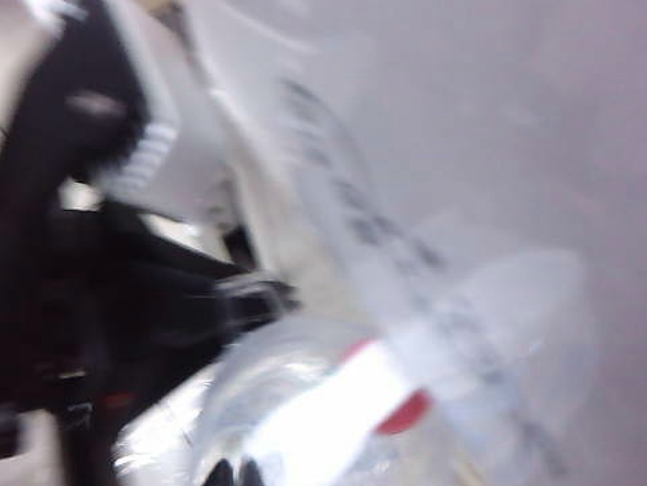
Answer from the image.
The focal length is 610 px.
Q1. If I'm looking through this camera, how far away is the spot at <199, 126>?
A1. Depth: 13.2 centimeters.

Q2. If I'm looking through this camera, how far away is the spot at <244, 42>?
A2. Depth: 10.6 centimeters.

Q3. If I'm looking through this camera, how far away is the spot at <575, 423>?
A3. Depth: 7.8 centimeters.

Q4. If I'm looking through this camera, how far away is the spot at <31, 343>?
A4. Depth: 16.3 centimeters.

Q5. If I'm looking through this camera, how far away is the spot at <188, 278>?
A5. Depth: 20.7 centimeters.

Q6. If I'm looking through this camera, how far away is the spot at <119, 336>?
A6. Depth: 16.9 centimeters.

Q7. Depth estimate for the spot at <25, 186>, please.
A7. 14.3 centimeters from the camera.

